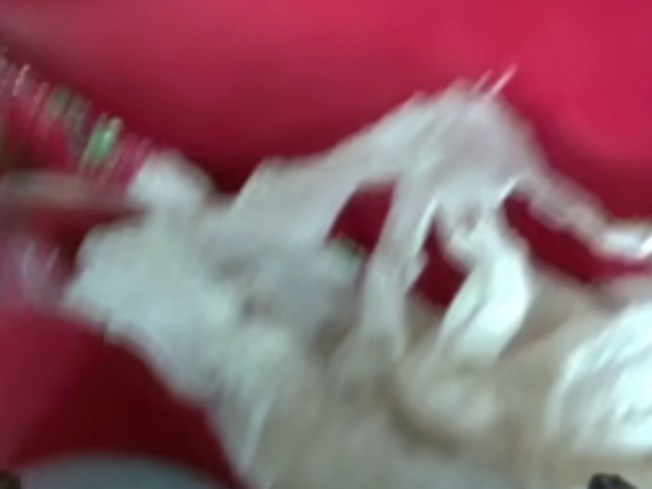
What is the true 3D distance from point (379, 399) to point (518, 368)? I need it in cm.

2.2 cm

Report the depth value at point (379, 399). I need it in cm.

13.4 cm

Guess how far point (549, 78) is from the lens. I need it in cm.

14.4 cm

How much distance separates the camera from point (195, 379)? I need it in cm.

13.5 cm

